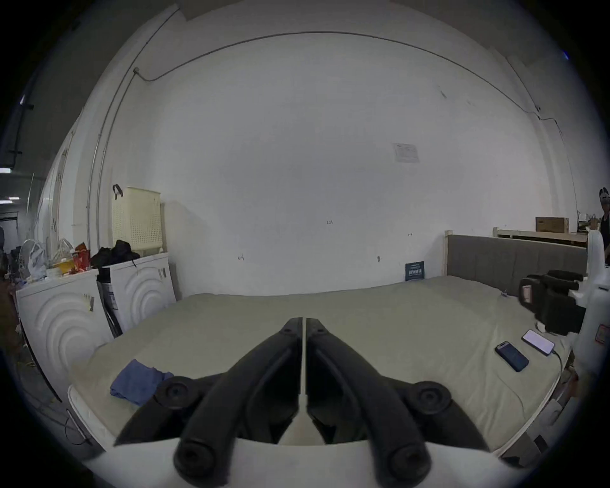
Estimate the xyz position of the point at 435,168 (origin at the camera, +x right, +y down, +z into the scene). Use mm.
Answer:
(1075, -627, 1148)

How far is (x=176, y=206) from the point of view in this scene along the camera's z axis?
1220 mm

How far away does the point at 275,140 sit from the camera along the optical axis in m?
1.17

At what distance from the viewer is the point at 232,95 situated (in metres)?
1.13

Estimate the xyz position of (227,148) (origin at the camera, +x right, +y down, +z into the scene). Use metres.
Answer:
(-0.594, -0.742, 1.175)

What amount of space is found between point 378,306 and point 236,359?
70.8 cm

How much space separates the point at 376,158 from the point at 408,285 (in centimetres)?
92.9

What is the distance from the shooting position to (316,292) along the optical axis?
4.076 feet

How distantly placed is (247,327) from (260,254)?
0.58 m

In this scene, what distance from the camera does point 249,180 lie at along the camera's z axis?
119.2 cm

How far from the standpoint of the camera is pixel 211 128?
1163mm

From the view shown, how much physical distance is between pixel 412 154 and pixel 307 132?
0.84 metres

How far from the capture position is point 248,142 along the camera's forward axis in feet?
3.84

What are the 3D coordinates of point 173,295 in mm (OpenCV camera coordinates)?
(-1033, 403, 1136)

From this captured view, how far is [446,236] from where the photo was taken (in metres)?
1.13

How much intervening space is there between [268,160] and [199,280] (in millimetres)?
1060

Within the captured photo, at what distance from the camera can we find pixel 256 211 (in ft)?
3.96

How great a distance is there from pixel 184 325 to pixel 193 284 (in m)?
0.62
